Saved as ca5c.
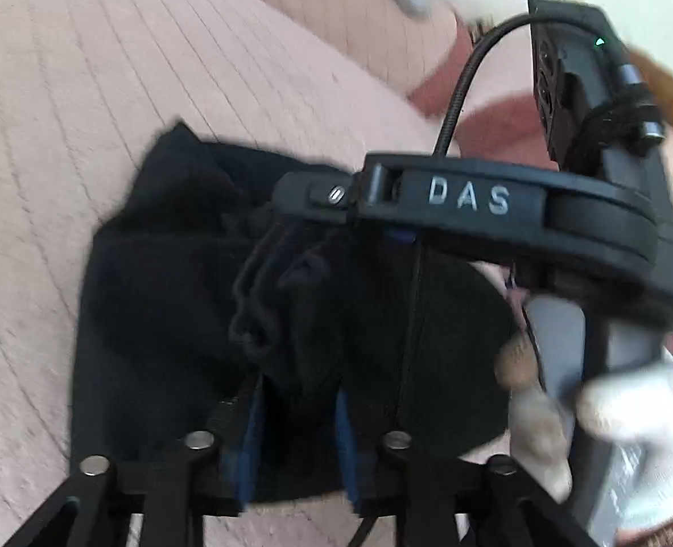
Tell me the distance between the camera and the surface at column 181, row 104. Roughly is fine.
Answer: 19 cm
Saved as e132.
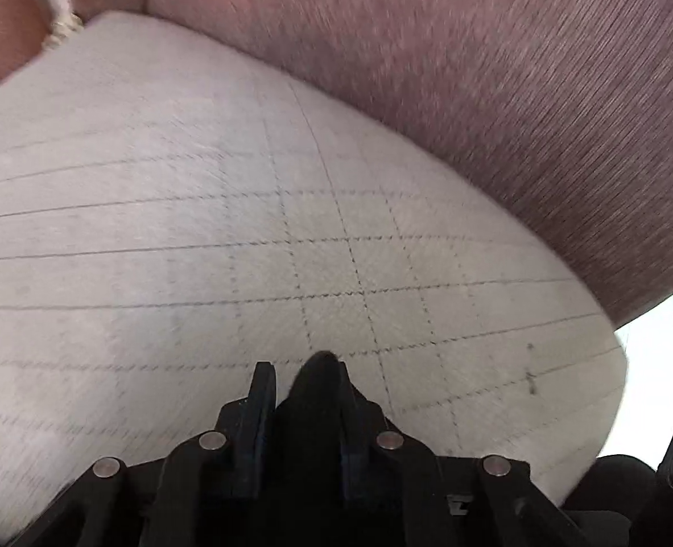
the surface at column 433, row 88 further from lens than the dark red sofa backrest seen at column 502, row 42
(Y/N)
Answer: Y
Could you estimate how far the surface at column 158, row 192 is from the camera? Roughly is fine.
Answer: 18 cm
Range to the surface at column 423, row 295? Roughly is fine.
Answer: 20 cm
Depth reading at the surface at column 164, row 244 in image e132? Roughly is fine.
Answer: 17 cm
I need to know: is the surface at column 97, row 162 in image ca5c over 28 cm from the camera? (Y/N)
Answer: N
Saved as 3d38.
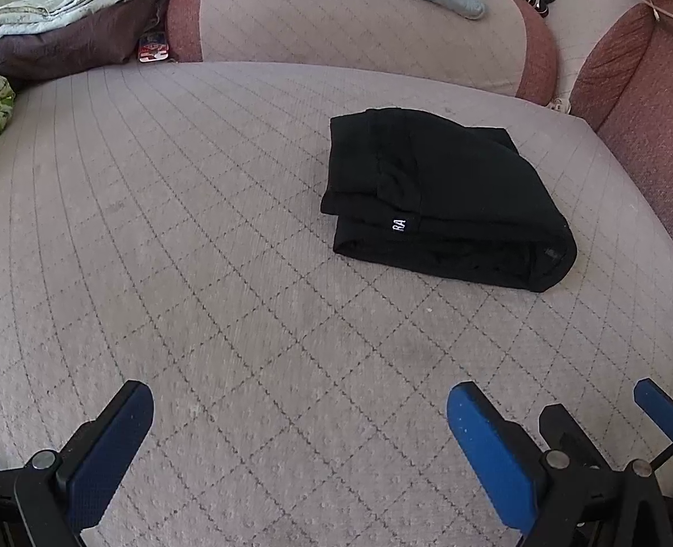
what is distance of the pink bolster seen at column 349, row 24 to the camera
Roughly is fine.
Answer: 51 cm
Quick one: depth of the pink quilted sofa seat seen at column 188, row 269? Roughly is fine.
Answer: 23 cm
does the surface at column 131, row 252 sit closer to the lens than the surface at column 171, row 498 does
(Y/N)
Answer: N
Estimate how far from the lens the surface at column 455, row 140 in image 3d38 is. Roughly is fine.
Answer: 29 cm
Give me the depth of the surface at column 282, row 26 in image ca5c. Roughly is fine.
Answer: 36 cm
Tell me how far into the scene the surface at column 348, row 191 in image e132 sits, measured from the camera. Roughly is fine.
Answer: 22 cm
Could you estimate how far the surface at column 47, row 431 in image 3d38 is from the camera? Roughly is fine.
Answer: 14 cm
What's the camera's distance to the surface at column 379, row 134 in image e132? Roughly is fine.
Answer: 25 cm
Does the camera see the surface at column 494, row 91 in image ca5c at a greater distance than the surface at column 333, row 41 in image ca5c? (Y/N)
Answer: Y
